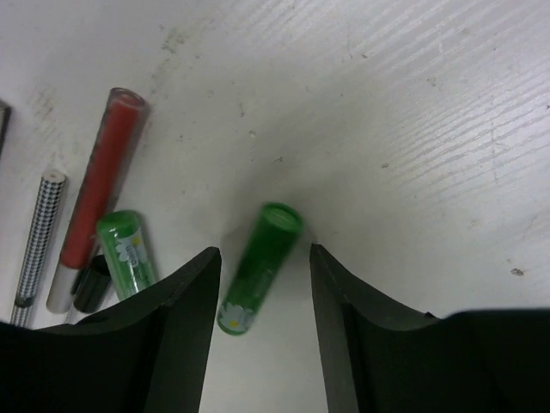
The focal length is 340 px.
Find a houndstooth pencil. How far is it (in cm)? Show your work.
Location: (52, 182)
Opposite edges: (27, 245), (47, 250)
Size in the image = √((47 − 27)² + (250 − 245)²) = 21 px
Real size ≈ 1.0 cm
Distance from the camera = focal length × real size ÷ size in the image = 340 × 1.0 ÷ 21 = 16.2 cm
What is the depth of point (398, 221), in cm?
13.9
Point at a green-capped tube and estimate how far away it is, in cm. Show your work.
Location: (279, 225)
Opposite edges: (239, 261), (274, 276)
Size in the image = √((274 − 239)² + (276 − 261)²) = 38 px
Real size ≈ 1.6 cm
Distance from the camera = focal length × real size ÷ size in the image = 340 × 1.6 ÷ 38 = 14.3 cm
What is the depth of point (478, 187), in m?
0.127
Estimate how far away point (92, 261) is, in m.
0.169
